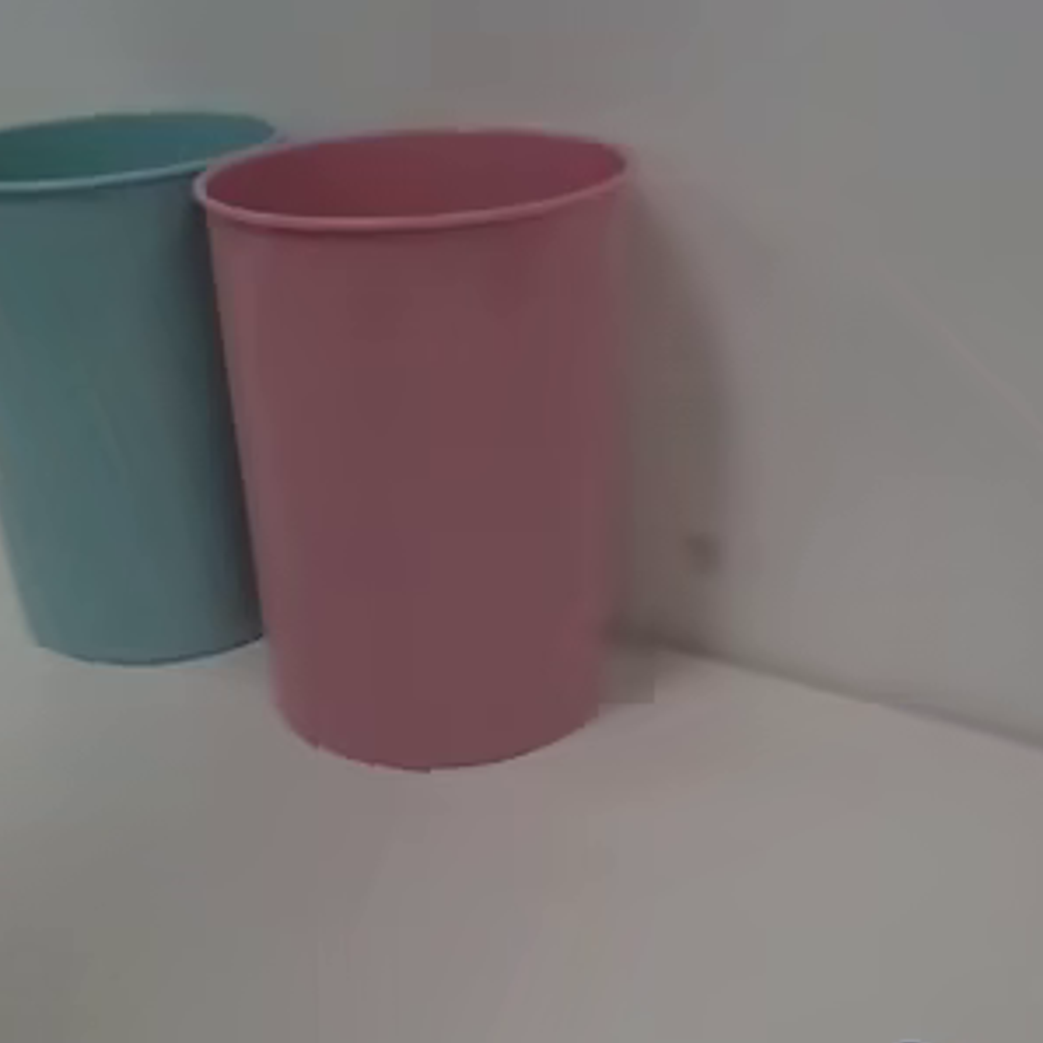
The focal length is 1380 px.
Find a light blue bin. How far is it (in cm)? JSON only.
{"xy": [78, 295], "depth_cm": 56.1}
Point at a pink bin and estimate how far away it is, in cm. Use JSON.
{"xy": [425, 379], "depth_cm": 47.5}
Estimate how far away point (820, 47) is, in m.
0.48
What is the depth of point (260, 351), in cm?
50.1
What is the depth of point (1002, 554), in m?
0.52
